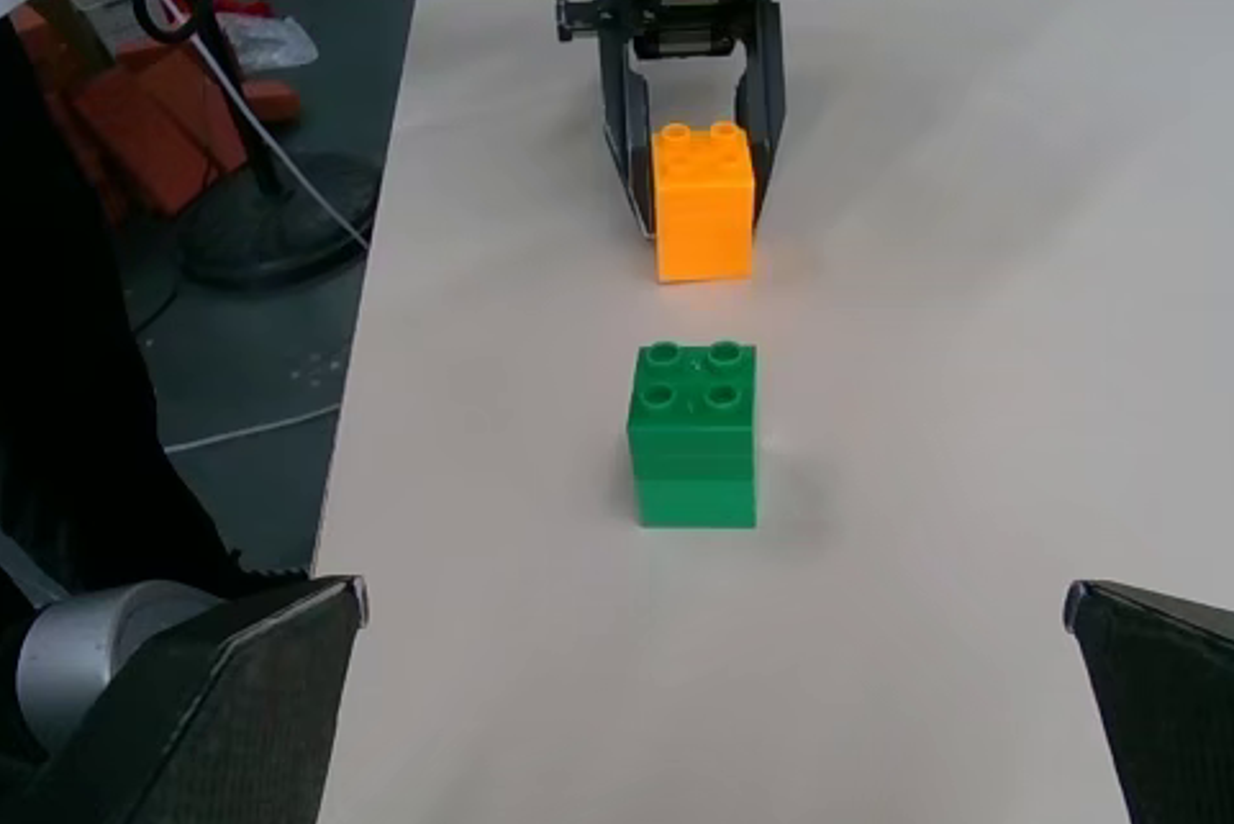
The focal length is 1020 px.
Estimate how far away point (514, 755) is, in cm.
22.6
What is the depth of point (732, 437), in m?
0.24
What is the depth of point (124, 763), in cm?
6.3
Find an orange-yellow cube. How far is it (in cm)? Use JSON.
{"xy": [701, 168], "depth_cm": 31.9}
